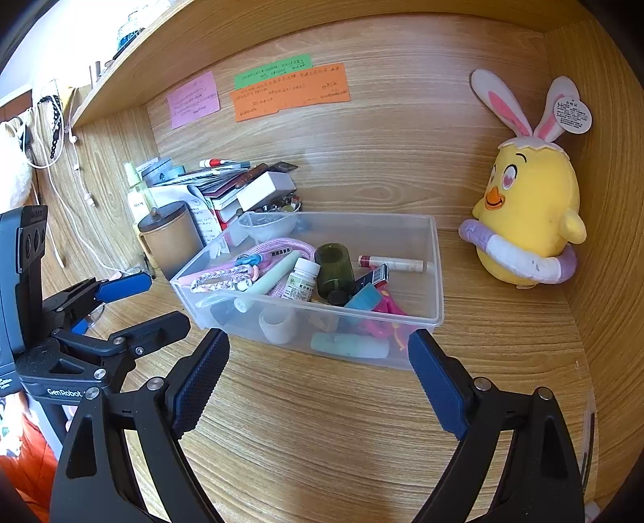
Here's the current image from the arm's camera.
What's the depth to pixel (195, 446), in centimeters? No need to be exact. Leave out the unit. 16
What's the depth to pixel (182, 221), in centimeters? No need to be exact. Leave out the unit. 33
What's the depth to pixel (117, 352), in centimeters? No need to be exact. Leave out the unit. 9
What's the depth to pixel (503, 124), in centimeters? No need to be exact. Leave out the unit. 23
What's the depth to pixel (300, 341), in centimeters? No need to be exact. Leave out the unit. 22
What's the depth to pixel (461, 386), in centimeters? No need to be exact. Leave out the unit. 6
